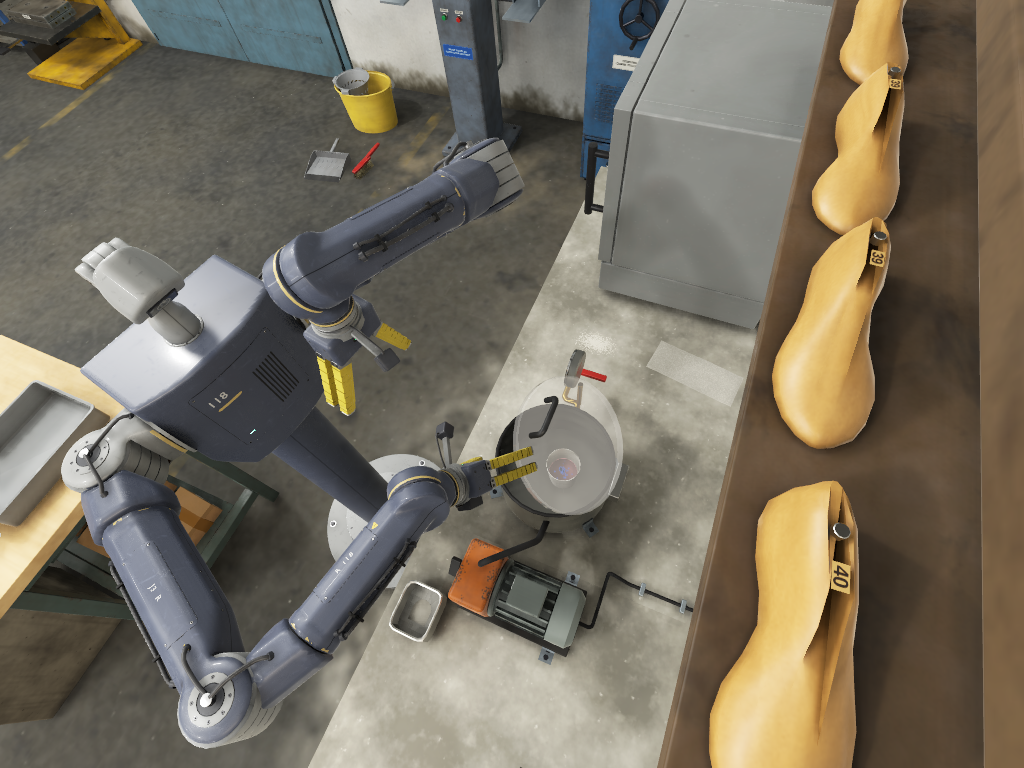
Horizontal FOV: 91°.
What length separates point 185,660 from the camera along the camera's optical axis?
0.643 m

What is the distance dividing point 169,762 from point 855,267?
2.404 meters

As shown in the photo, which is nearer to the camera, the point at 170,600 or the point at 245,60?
the point at 170,600

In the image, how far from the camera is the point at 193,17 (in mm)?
3701

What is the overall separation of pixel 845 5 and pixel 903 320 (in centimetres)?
68.1

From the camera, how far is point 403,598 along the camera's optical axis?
1.103 meters

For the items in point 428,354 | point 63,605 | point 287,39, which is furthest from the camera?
point 287,39

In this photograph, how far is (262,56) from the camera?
376.1cm

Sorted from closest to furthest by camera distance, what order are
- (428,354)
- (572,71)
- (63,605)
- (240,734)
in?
1. (240,734)
2. (63,605)
3. (428,354)
4. (572,71)

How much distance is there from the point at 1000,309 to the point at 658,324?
131.6 cm

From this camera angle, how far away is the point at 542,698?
1.027 meters

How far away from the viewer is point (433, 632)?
109.9 cm

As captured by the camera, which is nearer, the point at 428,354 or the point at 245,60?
the point at 428,354

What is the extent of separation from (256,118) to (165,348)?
3449 mm

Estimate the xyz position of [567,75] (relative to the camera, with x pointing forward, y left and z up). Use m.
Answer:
(3.010, -0.335, 1.861)

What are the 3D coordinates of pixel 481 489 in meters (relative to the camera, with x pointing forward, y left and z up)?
(0.827, 0.051, -0.175)

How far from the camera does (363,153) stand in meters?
3.236

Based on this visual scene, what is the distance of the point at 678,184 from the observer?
1.108 metres

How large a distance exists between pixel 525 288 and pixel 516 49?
156.7 centimetres

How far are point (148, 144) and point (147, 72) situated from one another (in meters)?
0.980

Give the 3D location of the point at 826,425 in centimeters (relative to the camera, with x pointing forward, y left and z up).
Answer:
(48.2, -30.4, -4.0)

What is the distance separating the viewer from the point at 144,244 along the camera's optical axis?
2.974 metres

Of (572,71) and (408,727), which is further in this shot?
(572,71)
